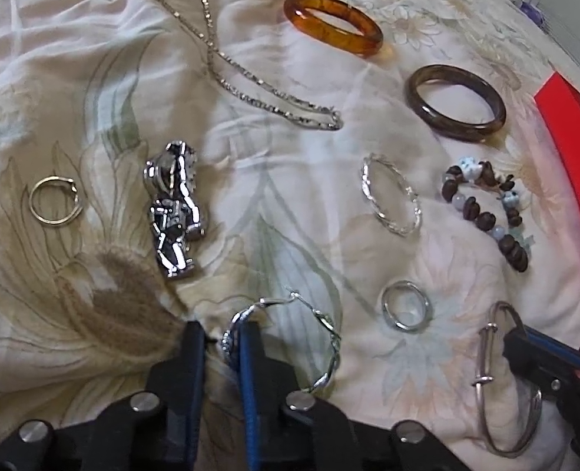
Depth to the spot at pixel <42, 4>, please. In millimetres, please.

149

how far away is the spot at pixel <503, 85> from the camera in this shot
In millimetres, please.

271

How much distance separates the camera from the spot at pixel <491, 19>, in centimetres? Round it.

43

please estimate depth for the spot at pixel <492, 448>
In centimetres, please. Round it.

10

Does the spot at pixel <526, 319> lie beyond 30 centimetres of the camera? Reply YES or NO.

NO.

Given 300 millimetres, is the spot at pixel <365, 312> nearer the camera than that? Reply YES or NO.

YES.

